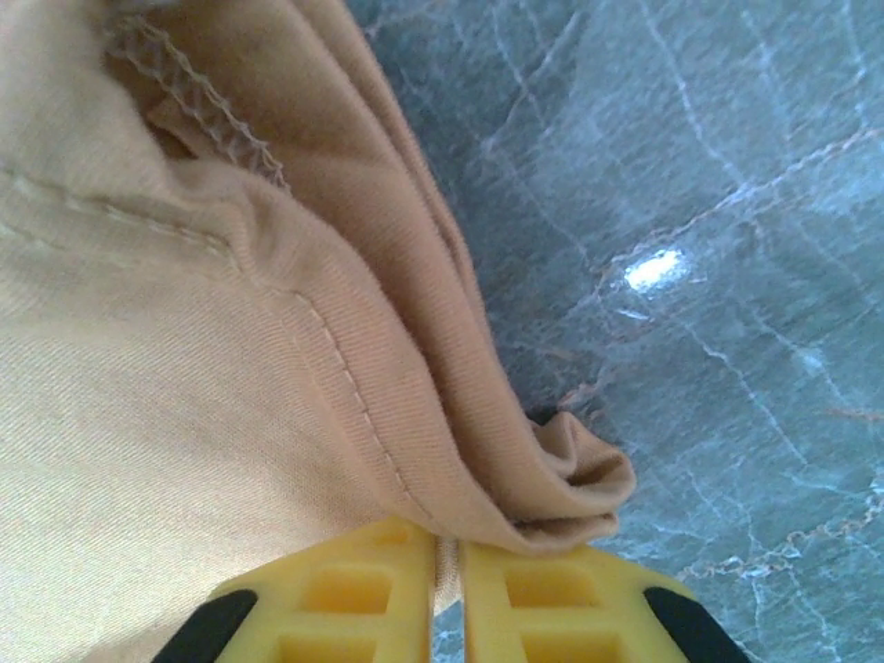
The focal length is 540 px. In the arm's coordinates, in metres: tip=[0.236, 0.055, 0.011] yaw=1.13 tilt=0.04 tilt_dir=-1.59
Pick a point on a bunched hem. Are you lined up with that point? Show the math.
Bunched hem: at (553, 477)
Going straight down, the gripper lands at: (449, 530)
Error right in the picture ≈ 0.014 m
Error up in the picture ≈ 0.022 m
Picture right, in the arm's axes = (cos(yaw), sin(yaw)) = (cos(1.13), sin(1.13)) = (0.427, 0.904)
Picture up, in the arm's axes = (-sin(yaw), cos(yaw)) = (-0.904, 0.427)
Move = error right × picture right + error up × picture up = 0.014 × (0.427, 0.904) + 0.022 × (-0.904, 0.427) = (-0.014, 0.022) m
New position = tip + move = (0.236, 0.055) + (-0.014, 0.022) = (0.222, 0.077) m
Length of the move = √((-0.014)² + 0.022²) = 0.026 m
Lined up (within 0.02 m)? 0.026 ≥ 0.02, so no
